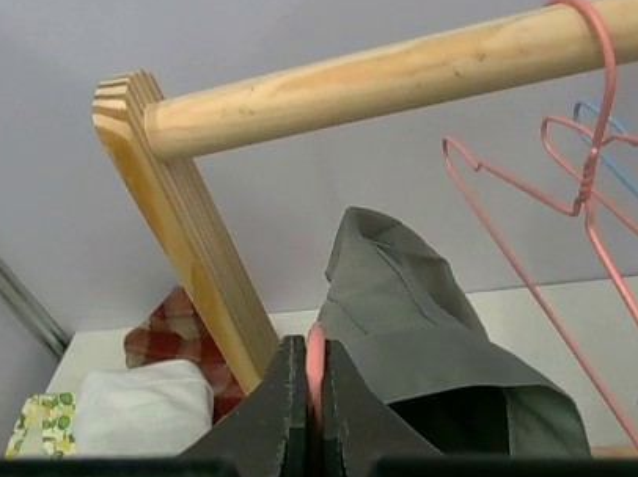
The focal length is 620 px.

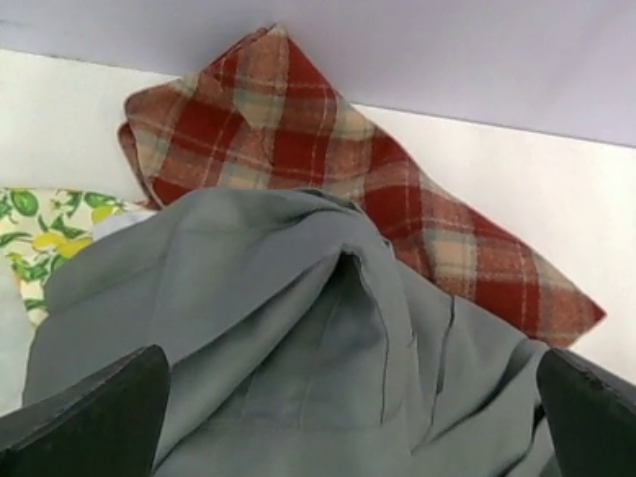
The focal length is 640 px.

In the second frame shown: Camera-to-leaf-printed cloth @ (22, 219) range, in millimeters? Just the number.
491
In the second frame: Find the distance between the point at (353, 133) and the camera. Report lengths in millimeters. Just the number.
594
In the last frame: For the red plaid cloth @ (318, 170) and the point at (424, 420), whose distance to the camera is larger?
red plaid cloth @ (318, 170)
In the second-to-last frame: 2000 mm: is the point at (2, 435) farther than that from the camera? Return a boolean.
false
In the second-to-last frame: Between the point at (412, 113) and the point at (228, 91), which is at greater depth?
point at (412, 113)
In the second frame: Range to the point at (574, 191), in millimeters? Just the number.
636
